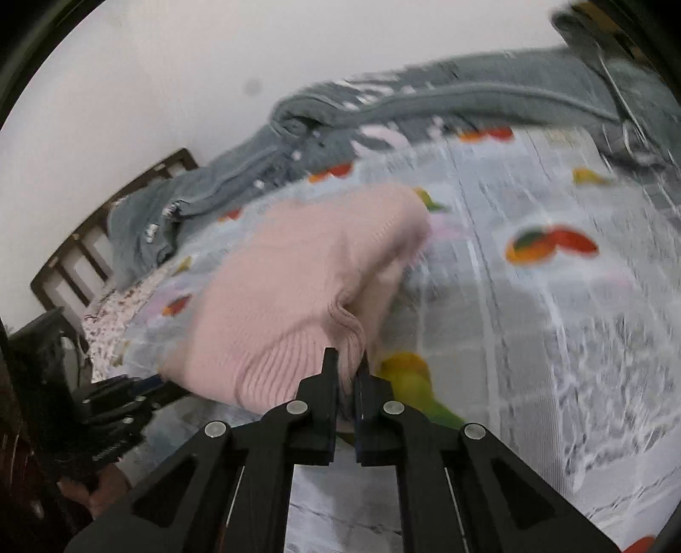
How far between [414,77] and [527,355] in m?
0.512

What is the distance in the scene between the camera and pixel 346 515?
0.089 meters

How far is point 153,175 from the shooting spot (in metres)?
0.863

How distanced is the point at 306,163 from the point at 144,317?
43.4 centimetres

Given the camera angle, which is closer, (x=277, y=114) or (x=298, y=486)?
(x=298, y=486)

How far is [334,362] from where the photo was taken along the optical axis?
109 millimetres

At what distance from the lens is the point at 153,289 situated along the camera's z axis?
20.74 inches

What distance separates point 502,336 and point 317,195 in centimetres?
33.9

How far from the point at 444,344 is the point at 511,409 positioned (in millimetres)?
58

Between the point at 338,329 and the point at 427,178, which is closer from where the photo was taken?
the point at 338,329

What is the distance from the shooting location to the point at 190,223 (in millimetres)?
599

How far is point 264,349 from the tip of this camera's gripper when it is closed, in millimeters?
47

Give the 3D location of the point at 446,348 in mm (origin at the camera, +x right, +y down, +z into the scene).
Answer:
(57, 33, 140)

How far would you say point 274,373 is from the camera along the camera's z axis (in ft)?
0.408

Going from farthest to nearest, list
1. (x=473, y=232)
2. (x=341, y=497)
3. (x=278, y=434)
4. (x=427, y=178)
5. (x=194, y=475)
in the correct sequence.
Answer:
(x=427, y=178) → (x=473, y=232) → (x=341, y=497) → (x=278, y=434) → (x=194, y=475)

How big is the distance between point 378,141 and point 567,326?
0.386 meters

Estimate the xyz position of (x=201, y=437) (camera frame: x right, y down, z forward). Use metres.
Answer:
(-0.043, 0.044, 0.060)

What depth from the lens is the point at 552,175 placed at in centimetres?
22.7

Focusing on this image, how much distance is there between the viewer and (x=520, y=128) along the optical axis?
0.258 meters

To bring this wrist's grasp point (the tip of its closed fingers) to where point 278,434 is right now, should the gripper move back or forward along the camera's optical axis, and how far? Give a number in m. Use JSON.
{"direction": "back", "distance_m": 0.063}

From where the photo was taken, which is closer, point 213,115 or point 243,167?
point 243,167

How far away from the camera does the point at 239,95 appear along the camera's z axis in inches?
29.23

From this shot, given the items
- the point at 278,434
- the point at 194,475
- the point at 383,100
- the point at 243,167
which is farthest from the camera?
the point at 243,167

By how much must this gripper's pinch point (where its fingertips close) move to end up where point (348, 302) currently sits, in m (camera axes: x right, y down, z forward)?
(0.000, -0.030, 0.010)

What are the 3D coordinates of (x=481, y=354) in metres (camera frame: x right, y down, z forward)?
(0.072, 0.034, 0.123)

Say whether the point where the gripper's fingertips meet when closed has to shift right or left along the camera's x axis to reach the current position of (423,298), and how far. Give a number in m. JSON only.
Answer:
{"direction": "right", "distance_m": 0.054}

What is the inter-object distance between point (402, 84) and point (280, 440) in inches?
21.42
